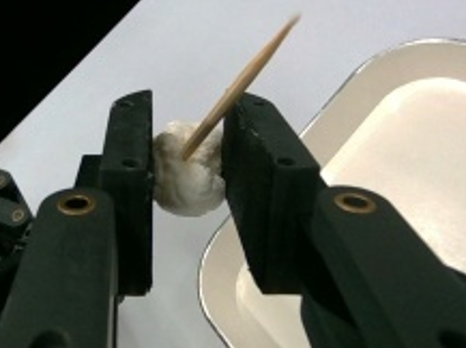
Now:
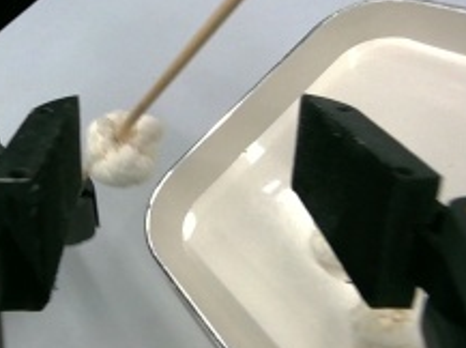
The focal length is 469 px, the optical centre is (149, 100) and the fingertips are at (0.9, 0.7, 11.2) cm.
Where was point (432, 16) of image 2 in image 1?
out of view
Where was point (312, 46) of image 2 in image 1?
[350, 93]
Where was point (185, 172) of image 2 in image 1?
[233, 231]
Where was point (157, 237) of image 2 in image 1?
[210, 296]
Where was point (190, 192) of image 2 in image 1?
[240, 250]
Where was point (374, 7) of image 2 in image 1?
[411, 50]
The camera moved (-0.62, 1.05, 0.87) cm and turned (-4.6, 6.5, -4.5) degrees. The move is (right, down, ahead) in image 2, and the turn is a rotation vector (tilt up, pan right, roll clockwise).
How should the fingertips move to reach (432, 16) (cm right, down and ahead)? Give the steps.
In image 1: out of view, so can't triangulate
Estimated depth ≈ 19.0 cm
Right of the camera = (x - centre x) × depth / focal length = (432 - 149) × 19.0 / 469 = 11.5 cm
Down from the camera = (y - centre y) × depth / focal length = (16 - 100) × 19.0 / 469 = -3.4 cm
From the fingertips = (right, down, depth) - fingertips = (11.5, -3.4, 19.0) - (0.9, 0.7, 11.2) = (10.6, -4.1, 7.8) cm
Would the fingertips close on that exact spot? no
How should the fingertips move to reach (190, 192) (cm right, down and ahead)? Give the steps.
In image 1: (240, 250)
Lens distortion: small
Without the rotation = (240, 250) rotated by (4.6, -6.5, 4.5) degrees = (174, 212)
Shift in y = 212 - 192 = 20 px
Pixels from centre = 212 - 100 = 112 px
Depth = (focal length × move down - pixels from centre × move ahead) / shift = (469 × 1.05 - 112 × 0.87) / 20 = (492.45 - 97.44) / 20 = 395.01 / 20 = 19.8 cm
Right of the camera = (x - centre x) × depth / focal length = (190 - 149) × 19.8 / 469 = 1.7 cm
Down from the camera = (y - centre y) × depth / focal length = (192 - 100) × 19.8 / 469 = 3.9 cm
From the fingertips = (right, down, depth) - fingertips = (1.7, 3.9, 19.8) - (0.9, 0.7, 11.2) = (0.8, 3.2, 8.6) cm
Would the fingertips close on that exact spot? no
